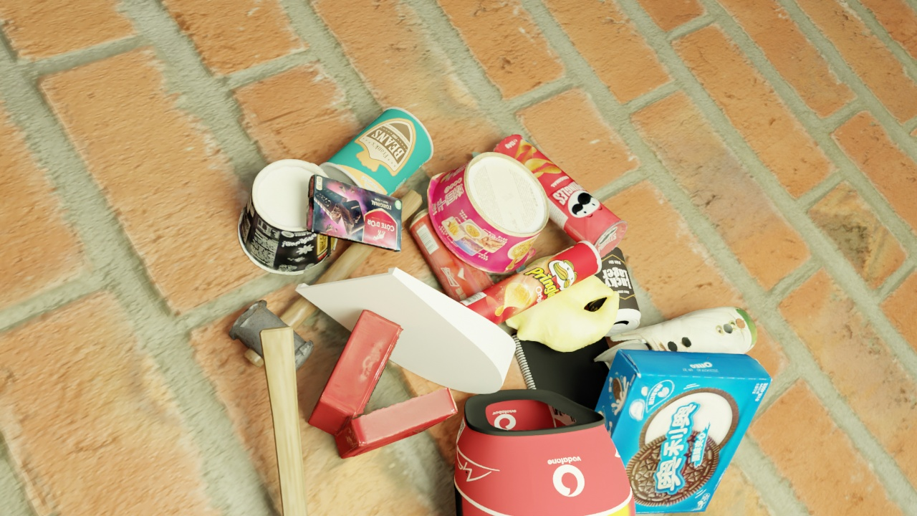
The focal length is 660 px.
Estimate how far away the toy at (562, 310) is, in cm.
95.1
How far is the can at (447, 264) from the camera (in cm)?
94.5
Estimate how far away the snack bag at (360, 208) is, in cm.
85.3
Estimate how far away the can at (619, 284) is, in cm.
99.3
